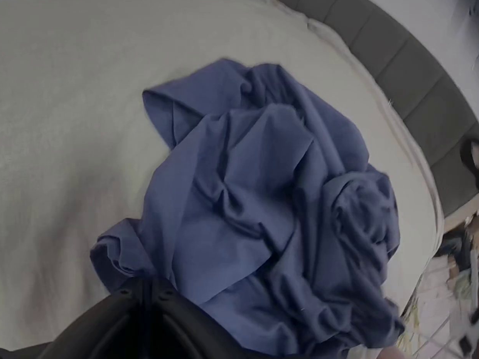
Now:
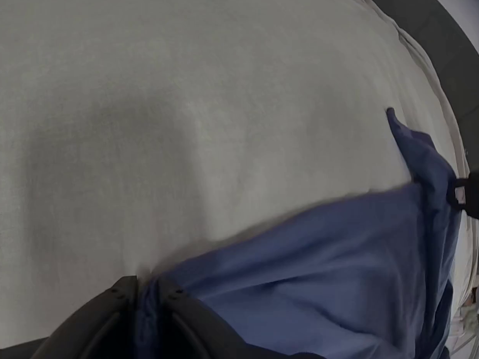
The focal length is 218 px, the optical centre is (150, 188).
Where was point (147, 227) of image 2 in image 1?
[14, 88]
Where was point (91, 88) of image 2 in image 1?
[11, 52]
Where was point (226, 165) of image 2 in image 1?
[58, 67]
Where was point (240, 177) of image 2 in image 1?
[63, 70]
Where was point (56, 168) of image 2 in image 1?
out of view
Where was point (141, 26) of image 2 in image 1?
[45, 29]
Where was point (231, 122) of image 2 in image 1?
[69, 55]
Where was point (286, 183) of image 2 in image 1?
[91, 71]
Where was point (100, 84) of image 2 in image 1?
[16, 51]
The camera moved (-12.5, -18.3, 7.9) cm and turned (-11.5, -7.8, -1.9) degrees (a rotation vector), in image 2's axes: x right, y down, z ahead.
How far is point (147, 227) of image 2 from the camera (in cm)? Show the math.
In image 1: (14, 88)
Lens distortion: too large to triangulate
Depth by eye ≈ 11.8 cm
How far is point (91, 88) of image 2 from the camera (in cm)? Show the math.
In image 1: (11, 52)
Lens distortion: too large to triangulate
Depth by eye ≈ 14.2 cm
